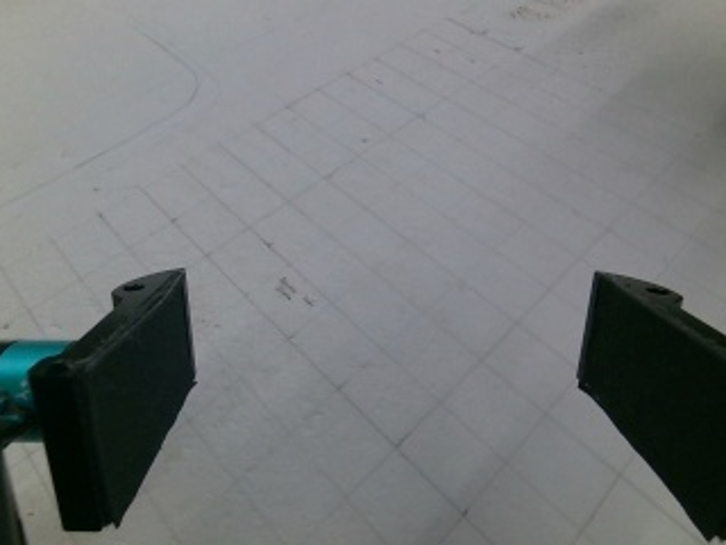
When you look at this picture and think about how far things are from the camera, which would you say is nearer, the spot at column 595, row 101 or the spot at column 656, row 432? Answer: the spot at column 656, row 432
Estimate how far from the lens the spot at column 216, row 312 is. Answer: 6.6 inches
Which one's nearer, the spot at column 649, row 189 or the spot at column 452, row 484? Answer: the spot at column 452, row 484
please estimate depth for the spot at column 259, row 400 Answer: 5.9 inches
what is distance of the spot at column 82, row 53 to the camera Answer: 10.1 inches
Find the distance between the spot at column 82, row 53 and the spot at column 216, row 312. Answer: 7.4 inches
